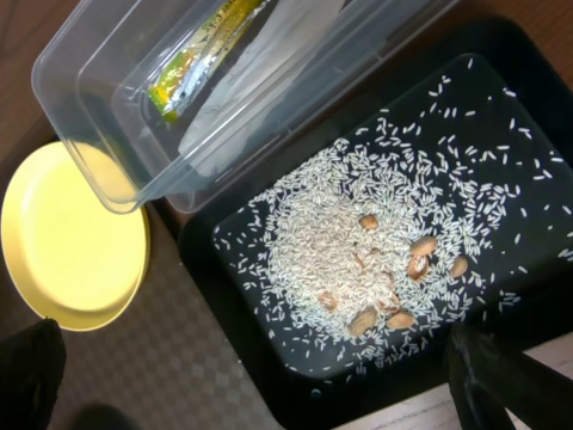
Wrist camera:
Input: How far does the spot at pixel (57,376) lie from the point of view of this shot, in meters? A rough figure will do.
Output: 0.09 meters
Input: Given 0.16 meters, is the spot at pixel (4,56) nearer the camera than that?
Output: No
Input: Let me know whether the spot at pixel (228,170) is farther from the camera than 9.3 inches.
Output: Yes
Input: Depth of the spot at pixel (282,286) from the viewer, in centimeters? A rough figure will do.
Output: 32 centimeters
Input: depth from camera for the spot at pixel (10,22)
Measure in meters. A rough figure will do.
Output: 0.39 meters
